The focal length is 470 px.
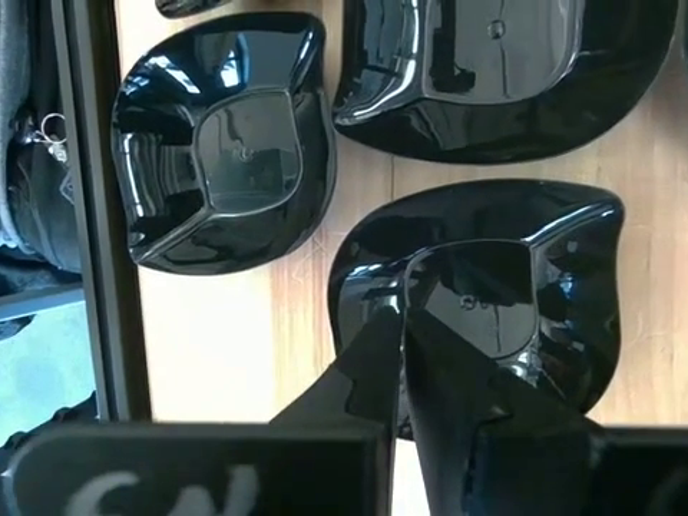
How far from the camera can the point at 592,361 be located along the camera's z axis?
5.22 inches

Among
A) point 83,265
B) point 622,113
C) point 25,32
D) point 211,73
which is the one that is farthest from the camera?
point 25,32

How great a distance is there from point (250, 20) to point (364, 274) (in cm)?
9.0

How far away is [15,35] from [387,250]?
0.417m

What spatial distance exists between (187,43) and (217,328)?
11.4 cm

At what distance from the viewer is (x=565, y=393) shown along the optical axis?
0.136 meters

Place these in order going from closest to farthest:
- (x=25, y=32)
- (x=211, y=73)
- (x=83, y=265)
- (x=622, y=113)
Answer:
(x=622, y=113) → (x=211, y=73) → (x=83, y=265) → (x=25, y=32)

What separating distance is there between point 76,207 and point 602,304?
222 millimetres

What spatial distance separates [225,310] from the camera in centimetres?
20.2

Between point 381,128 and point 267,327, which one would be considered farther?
point 267,327

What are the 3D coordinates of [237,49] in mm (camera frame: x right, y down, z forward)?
(-35, -69, 154)

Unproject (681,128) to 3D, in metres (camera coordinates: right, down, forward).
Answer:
(0.103, -0.040, 0.137)

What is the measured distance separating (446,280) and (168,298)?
0.133m

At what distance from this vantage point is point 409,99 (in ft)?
0.459

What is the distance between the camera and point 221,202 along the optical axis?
16.7 cm

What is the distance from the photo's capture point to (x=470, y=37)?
13.6 cm

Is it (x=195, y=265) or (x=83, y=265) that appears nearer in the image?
(x=195, y=265)

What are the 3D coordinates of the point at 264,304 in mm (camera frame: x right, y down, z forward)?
(-33, 19, 195)

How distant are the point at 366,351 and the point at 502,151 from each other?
0.268ft

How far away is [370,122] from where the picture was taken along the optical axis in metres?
0.142

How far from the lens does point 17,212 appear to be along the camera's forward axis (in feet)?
1.439

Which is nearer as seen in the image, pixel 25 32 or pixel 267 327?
pixel 267 327

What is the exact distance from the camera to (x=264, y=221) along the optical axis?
0.162 metres
